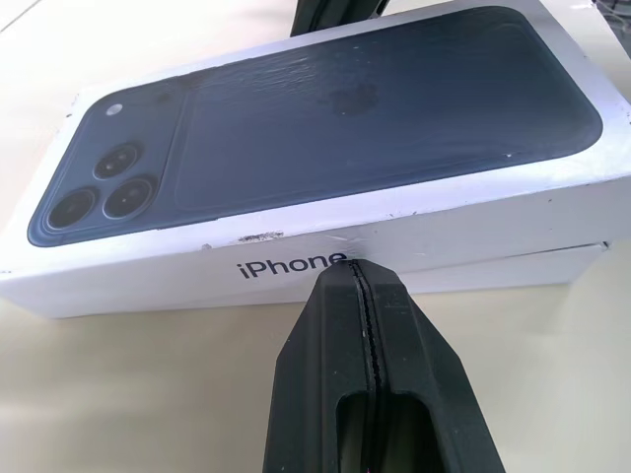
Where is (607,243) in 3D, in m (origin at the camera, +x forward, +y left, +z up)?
(0.095, -0.072, -0.001)

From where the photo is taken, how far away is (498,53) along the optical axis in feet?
0.35

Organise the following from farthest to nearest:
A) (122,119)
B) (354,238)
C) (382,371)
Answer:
(122,119)
(354,238)
(382,371)

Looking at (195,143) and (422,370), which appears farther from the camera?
(195,143)

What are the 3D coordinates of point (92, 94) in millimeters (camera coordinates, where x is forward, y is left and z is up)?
(145, 84, 54)

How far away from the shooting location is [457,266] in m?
0.10

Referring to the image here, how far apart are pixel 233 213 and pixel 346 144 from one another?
33 millimetres

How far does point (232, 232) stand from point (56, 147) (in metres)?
0.08

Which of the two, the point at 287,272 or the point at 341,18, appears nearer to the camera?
the point at 287,272

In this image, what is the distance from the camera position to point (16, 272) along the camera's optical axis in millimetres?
101

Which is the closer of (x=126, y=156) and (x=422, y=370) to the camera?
(x=422, y=370)

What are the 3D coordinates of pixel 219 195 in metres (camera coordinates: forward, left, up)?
(0.096, 0.024, 0.011)

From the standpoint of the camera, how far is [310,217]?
8.6 centimetres

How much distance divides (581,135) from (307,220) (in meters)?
0.06

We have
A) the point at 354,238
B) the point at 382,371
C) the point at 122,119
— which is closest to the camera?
the point at 382,371

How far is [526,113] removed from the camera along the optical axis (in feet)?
0.30

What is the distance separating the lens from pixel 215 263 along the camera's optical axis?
9.6cm

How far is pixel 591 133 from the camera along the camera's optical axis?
0.08m

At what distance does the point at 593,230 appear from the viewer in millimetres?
89

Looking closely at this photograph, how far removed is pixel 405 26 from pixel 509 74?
0.04 m

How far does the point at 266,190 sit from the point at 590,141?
7.2 cm

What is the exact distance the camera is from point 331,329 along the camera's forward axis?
6.6cm
